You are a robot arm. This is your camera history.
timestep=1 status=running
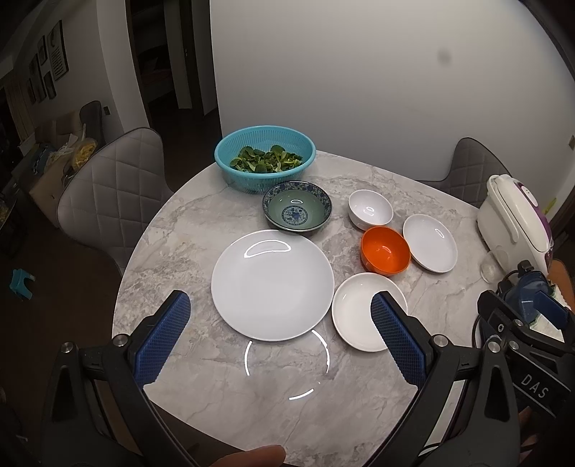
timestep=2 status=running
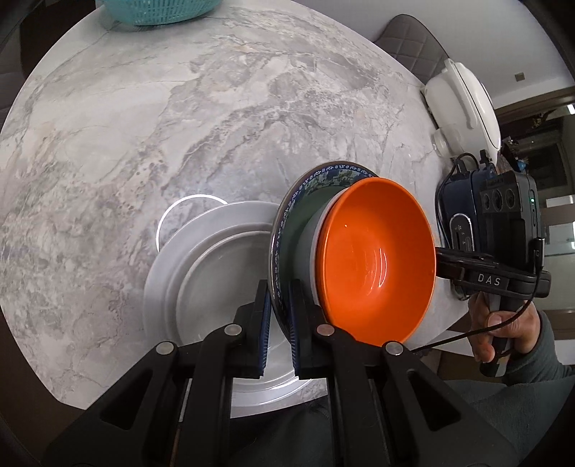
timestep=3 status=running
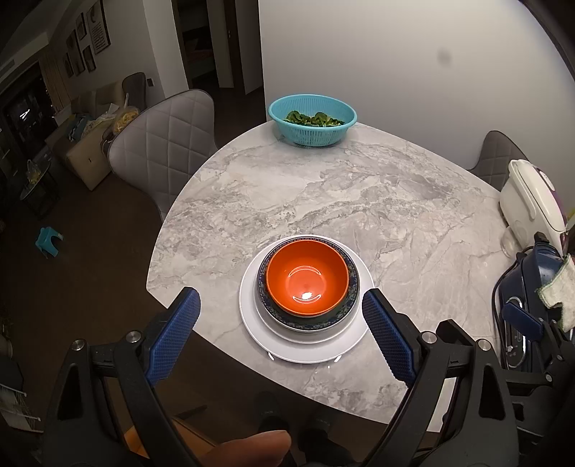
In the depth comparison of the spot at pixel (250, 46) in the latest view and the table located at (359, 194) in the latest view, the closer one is the table located at (359, 194) in the latest view.
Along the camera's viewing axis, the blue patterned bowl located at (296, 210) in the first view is 50.7 cm out.
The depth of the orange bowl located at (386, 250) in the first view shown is 43.9 cm.
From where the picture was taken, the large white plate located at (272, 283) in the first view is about 40.5 cm away.
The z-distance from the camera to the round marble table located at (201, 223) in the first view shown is 49.0 cm.
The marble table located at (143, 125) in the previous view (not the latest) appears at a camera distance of 18.5 cm.
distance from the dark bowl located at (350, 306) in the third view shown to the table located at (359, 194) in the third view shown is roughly 28.9 cm
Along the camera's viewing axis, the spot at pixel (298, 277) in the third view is 32.4 cm out.
